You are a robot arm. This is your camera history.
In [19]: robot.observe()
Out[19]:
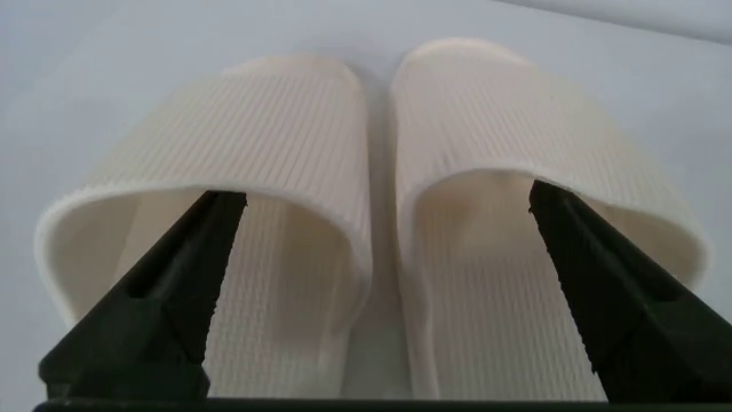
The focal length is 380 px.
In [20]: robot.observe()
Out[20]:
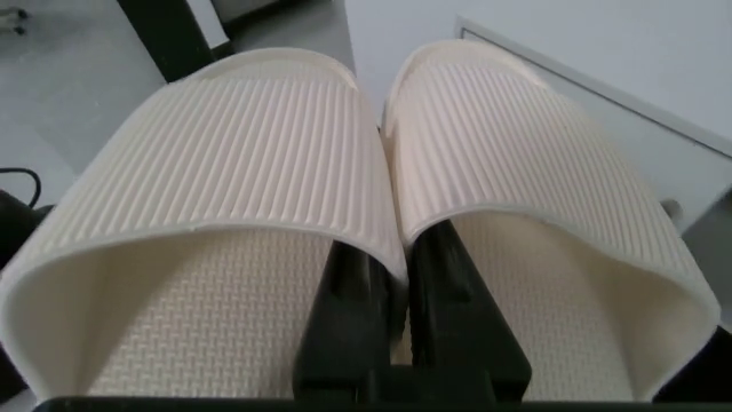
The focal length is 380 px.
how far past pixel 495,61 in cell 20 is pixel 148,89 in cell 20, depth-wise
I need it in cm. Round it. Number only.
156
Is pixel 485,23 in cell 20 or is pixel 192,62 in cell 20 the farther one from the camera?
pixel 192,62 in cell 20
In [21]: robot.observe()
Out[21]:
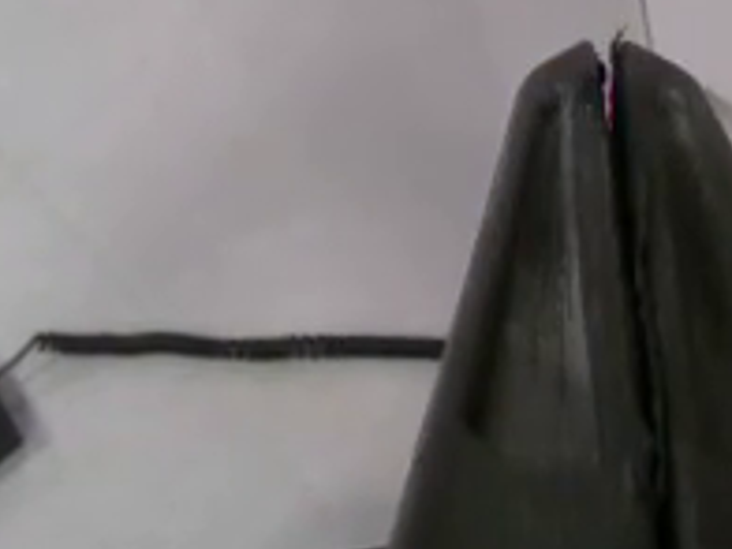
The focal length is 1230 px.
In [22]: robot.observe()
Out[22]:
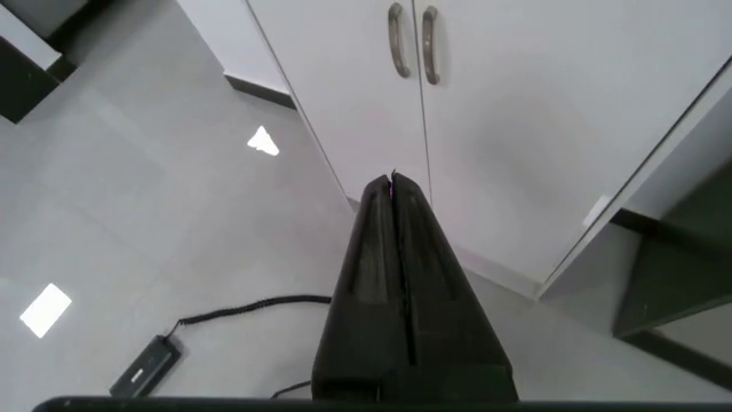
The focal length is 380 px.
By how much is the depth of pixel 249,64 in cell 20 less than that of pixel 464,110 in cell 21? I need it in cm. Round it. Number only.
93
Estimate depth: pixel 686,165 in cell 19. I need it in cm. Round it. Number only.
24
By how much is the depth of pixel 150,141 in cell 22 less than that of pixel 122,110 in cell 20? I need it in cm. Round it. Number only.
27
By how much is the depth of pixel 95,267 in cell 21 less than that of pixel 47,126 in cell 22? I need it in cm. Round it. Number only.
37
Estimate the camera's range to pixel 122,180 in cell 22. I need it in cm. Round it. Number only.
132
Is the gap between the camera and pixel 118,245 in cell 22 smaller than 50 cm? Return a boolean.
False
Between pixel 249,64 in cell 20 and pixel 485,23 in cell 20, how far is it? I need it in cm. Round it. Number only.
22
